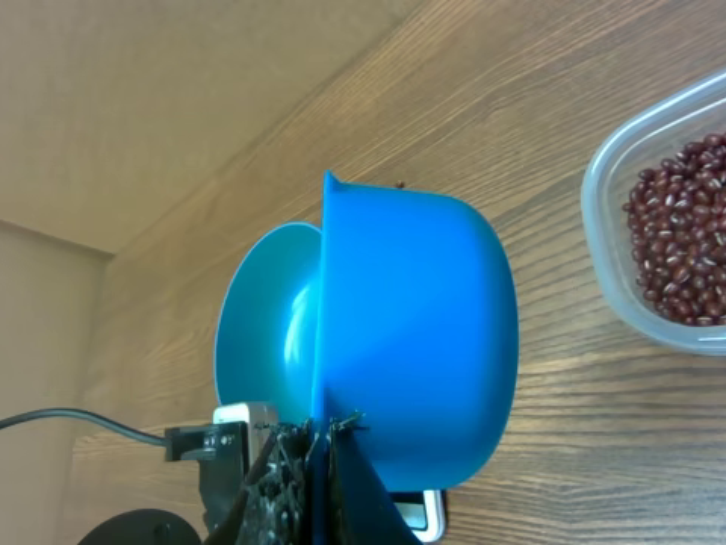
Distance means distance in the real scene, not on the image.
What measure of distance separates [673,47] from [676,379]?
200mm

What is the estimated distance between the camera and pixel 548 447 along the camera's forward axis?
30.5 cm

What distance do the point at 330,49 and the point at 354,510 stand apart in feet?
1.833

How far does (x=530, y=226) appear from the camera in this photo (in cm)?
35.0

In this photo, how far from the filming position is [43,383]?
0.908 metres

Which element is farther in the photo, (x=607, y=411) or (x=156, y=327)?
(x=156, y=327)

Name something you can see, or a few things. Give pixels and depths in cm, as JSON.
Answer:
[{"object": "cup", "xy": [428, 341], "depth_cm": 9.9}]

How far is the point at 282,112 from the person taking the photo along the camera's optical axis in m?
0.635

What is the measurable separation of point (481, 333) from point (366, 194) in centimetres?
4.0

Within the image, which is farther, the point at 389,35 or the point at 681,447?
the point at 389,35

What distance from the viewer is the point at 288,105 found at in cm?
62.4

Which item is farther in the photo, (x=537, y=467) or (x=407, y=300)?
(x=537, y=467)

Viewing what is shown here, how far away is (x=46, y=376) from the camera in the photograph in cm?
91.5

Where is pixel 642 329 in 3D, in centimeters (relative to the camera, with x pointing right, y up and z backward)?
(12.0, -2.4, -22.0)

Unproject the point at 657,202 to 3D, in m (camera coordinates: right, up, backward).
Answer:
(0.145, 0.035, -0.252)

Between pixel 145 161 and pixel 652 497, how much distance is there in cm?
71.5

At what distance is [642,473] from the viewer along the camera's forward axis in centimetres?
26.9

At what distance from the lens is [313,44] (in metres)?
0.538
